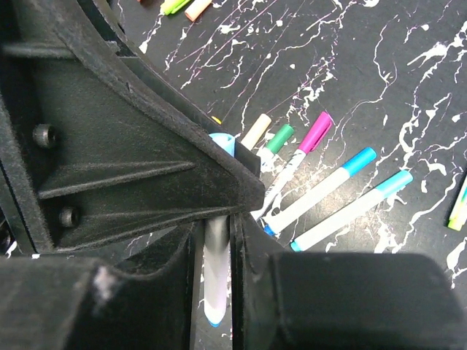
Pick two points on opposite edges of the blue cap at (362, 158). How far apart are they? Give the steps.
Real size ≈ 2.9 cm
Opposite edges: (347, 171), (373, 150)
Apparent size = √((373 - 347)² + (171 - 150)²) = 33 px
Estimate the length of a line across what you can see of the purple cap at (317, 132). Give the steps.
Real size ≈ 4.0 cm
Opposite edges: (304, 151), (329, 115)
Apparent size = √((329 - 304)² + (151 - 115)²) = 44 px
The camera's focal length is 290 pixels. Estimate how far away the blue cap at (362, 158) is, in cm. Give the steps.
Depth = focal length · real size / apparent size = 290 · 2.9 / 33 = 25.5 cm
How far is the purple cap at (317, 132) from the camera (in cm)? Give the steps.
Depth = focal length · real size / apparent size = 290 · 4.0 / 44 = 26.4 cm
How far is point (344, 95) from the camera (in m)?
0.27
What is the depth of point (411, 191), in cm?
25.6
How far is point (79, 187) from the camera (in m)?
0.09
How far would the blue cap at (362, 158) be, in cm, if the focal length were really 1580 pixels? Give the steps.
Depth = focal length · real size / apparent size = 1580 · 2.9 / 33 = 138.8 cm
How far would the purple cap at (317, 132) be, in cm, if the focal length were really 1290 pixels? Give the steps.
Depth = focal length · real size / apparent size = 1290 · 4.0 / 44 = 117.3 cm
